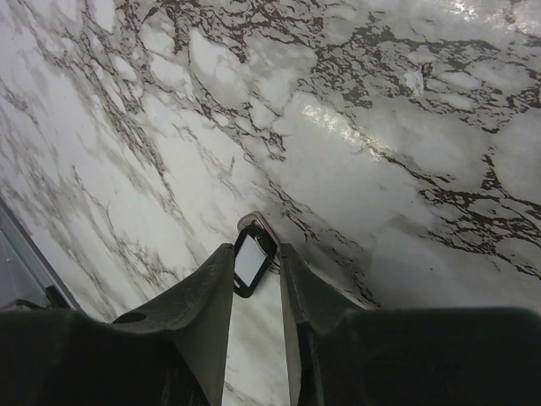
- the surface at [492, 40] camera range (millimetres): 86
- depth offset the surface at [228, 278] relative to the surface at [5, 372] (millimetres): 97
- camera range to the surface at [355, 123] (millimetres): 116
- the surface at [296, 192] camera distance (millimetres): 142
